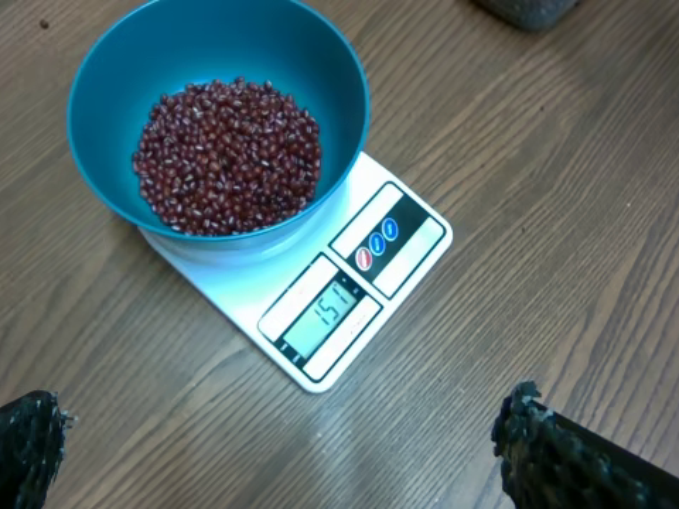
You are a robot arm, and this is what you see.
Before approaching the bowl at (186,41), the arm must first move 6.8 cm left and 6.6 cm up.
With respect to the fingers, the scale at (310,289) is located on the right.
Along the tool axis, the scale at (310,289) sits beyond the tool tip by 19.2 cm.
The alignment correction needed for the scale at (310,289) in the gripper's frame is 1.3 cm right and 8.1 cm down.
